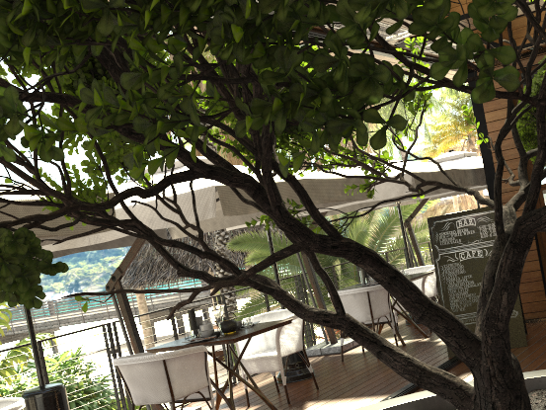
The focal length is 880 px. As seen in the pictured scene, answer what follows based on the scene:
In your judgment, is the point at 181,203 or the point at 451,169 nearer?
the point at 181,203

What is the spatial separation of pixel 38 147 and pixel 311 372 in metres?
7.30

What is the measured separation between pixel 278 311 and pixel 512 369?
257 inches

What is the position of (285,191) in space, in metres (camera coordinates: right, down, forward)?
(0.10, -0.10, 6.61)

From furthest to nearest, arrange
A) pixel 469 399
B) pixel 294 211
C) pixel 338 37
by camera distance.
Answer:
pixel 294 211 > pixel 469 399 > pixel 338 37

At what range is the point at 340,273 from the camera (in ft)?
49.3

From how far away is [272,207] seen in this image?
173 centimetres

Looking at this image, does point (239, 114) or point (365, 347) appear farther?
point (365, 347)

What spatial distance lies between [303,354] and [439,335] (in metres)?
7.11

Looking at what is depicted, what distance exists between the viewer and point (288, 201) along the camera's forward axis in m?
2.88

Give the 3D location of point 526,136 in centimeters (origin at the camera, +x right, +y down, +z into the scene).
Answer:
(197, -53, 678)

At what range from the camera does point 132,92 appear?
36.8 inches

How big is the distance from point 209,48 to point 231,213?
16.7 feet

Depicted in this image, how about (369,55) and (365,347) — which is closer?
(369,55)

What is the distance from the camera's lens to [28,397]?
6072mm

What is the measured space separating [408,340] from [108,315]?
34232 mm

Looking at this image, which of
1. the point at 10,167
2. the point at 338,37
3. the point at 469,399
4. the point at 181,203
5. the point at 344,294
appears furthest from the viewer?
the point at 344,294

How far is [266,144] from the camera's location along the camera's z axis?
5.30ft

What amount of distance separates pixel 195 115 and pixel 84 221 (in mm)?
1395

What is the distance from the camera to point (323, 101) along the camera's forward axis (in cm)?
86

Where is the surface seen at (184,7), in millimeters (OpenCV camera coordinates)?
(-84, -187, 847)

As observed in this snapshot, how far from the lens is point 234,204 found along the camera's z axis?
19.7ft

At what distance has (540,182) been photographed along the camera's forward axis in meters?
1.69
